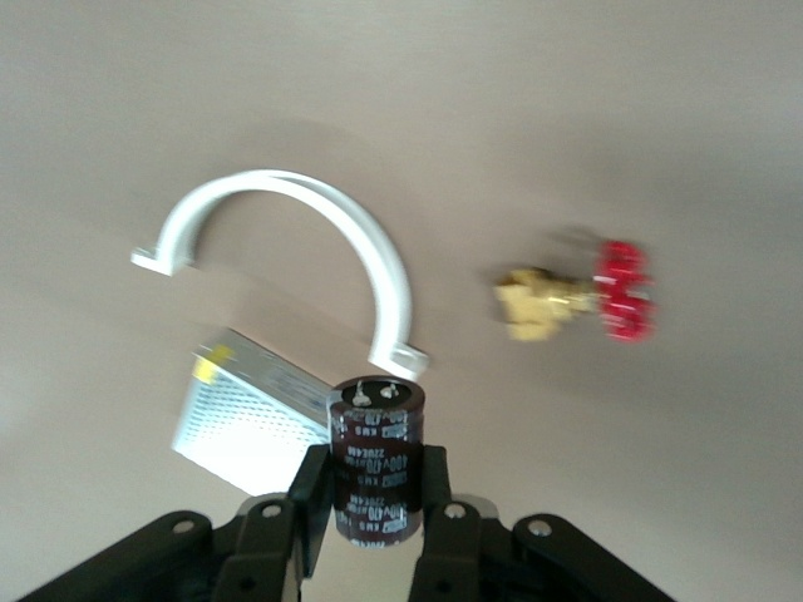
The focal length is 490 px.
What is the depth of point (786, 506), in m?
0.30
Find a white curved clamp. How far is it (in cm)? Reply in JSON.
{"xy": [366, 235], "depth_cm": 27.1}
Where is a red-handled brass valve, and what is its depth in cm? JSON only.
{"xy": [584, 294], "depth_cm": 25.2}
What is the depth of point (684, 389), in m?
0.28
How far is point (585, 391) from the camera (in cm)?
30.1
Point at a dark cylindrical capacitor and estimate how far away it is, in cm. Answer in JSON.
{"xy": [374, 458], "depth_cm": 14.0}
